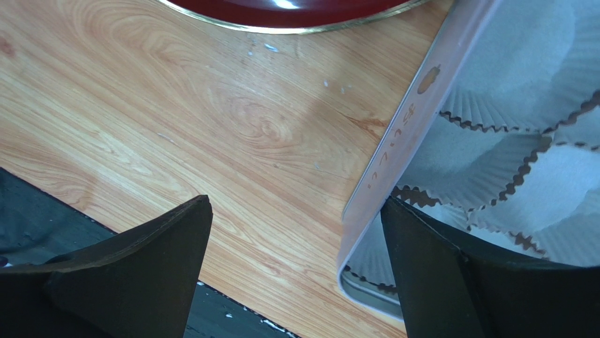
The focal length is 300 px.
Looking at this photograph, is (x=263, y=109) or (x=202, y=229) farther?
(x=263, y=109)

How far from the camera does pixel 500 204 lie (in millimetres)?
164

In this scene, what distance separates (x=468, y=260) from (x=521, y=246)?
13.6 cm

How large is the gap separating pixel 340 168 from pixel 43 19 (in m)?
0.222

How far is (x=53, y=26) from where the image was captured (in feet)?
0.660

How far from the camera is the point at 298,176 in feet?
0.690

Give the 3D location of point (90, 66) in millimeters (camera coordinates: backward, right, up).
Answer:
(-208, -143, 70)

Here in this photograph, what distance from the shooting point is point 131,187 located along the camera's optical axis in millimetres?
246

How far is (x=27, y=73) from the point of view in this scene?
0.221 metres

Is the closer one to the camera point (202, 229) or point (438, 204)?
point (202, 229)

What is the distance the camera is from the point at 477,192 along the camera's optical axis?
0.539 ft

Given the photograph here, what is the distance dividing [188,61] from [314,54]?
81 millimetres

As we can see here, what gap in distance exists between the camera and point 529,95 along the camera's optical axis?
15.1 centimetres

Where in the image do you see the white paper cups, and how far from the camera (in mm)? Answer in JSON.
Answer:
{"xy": [514, 84], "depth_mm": 152}

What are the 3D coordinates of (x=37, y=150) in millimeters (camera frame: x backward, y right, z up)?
(-252, -218, 14)

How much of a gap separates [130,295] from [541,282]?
0.296ft

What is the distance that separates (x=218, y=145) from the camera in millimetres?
213

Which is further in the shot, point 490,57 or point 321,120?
point 321,120
